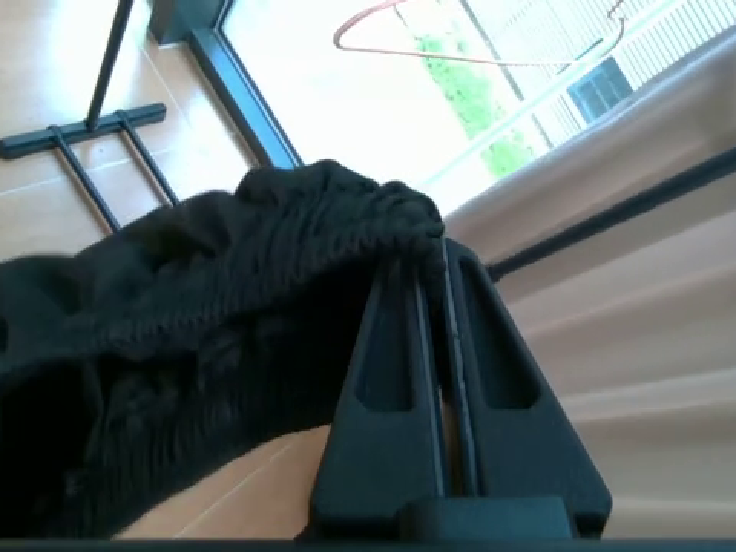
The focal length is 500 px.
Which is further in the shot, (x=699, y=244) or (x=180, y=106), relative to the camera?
(x=180, y=106)

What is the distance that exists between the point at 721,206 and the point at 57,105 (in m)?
1.388

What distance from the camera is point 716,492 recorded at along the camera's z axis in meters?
0.727

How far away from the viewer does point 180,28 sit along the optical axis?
1.398m

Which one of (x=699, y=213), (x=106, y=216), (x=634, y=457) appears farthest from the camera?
(x=106, y=216)

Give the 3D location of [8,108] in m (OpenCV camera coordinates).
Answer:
(-0.823, -0.385, 1.164)

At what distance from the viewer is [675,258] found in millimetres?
641

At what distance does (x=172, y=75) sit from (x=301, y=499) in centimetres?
120.5

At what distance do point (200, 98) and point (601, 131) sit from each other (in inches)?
45.82

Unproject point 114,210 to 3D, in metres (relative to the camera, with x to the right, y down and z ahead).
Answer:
(-0.607, -0.156, 1.214)

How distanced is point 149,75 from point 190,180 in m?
0.321

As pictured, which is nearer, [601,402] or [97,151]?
[601,402]

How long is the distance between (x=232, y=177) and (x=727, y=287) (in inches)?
47.53

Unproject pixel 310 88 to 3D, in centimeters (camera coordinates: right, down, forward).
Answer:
(-15.3, -50.9, 135.3)

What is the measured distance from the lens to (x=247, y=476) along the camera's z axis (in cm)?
120.6

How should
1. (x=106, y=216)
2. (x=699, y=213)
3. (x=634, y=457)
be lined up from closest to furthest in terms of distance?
(x=699, y=213), (x=634, y=457), (x=106, y=216)

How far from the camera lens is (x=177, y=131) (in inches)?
54.14

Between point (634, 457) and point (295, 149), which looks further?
point (295, 149)

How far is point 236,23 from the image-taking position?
1.449 meters

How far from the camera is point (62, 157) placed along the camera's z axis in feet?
3.913

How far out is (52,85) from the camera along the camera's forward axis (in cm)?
123.3

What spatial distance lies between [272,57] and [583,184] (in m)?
1.038

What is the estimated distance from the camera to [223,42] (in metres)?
1.495
